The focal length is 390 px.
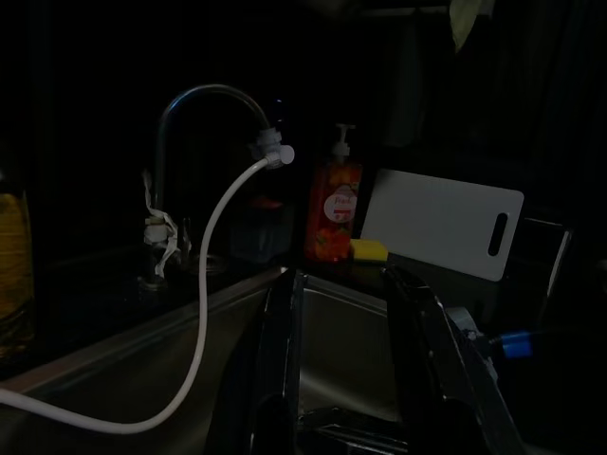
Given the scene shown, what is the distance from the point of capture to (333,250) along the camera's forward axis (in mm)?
764

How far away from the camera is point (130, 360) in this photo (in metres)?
0.466

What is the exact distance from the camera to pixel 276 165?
567 mm

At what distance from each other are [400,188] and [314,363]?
0.436 meters

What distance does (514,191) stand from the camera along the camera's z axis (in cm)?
78.2

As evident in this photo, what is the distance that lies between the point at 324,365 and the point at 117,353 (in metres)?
0.369

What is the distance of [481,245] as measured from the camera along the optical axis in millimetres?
809

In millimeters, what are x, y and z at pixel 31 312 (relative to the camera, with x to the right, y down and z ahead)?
(-296, 94, 409)

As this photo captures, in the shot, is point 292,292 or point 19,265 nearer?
point 292,292

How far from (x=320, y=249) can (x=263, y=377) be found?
68.4 cm

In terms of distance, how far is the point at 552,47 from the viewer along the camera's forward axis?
30.30 inches

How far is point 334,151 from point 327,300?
0.280m

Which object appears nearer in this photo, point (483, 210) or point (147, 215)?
point (147, 215)

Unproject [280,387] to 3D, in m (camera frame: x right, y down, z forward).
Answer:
(-0.005, 0.029, 0.069)

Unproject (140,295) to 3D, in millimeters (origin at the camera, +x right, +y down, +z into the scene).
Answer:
(-231, 97, 528)

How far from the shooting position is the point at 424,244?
0.860m

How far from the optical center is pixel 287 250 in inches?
31.11

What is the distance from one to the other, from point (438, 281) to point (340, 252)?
0.200m

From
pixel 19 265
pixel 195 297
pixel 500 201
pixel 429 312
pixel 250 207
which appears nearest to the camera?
pixel 429 312

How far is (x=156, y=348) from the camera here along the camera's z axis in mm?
498

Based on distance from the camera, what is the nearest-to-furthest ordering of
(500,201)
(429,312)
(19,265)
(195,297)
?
(429,312) < (19,265) < (195,297) < (500,201)

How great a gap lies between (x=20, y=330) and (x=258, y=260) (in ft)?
1.252

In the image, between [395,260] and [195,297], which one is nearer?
[195,297]
